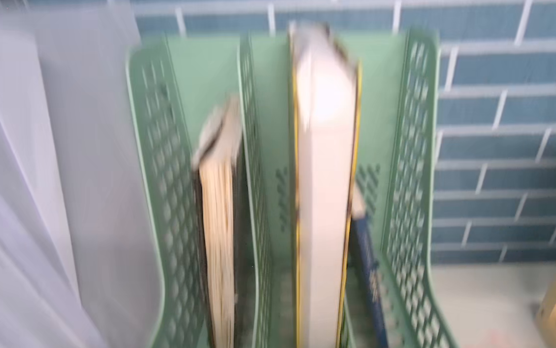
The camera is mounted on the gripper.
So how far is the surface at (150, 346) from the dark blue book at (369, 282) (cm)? 18.4 cm
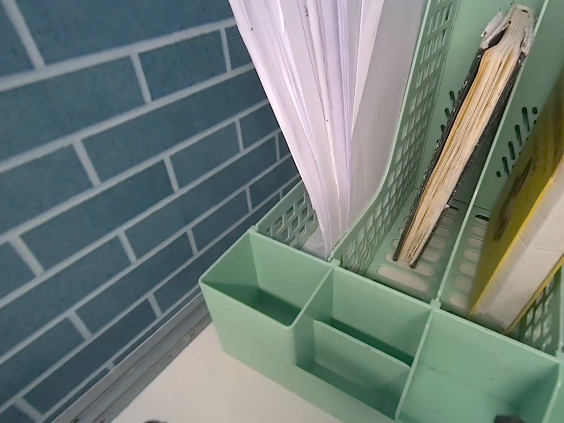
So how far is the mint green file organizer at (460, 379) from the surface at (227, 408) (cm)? 18.6 cm
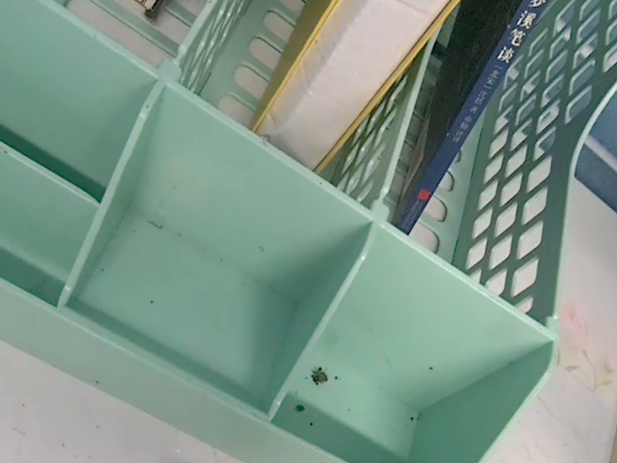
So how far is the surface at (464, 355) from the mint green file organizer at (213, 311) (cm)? 10.3 cm
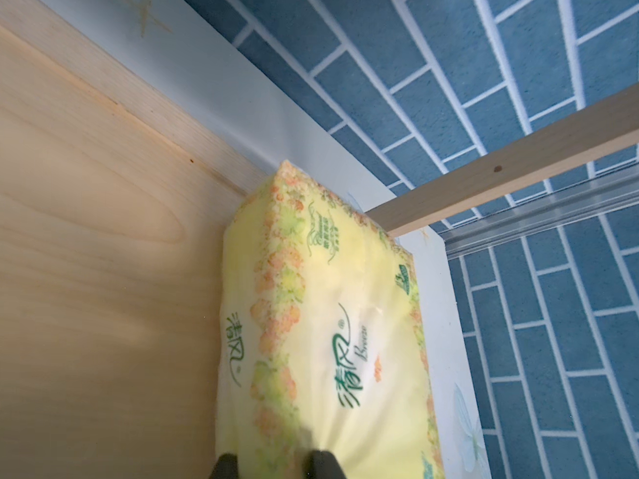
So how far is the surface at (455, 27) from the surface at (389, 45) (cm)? 4.6 cm
